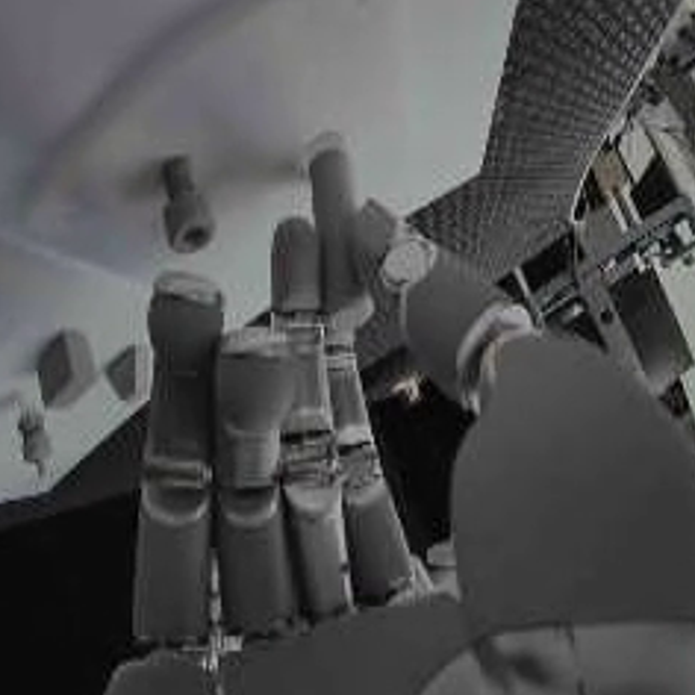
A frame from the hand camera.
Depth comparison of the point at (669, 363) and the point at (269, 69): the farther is the point at (669, 363).
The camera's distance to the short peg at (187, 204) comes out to ten centimetres.
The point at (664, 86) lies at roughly one hundred forty-seven centimetres from the camera.
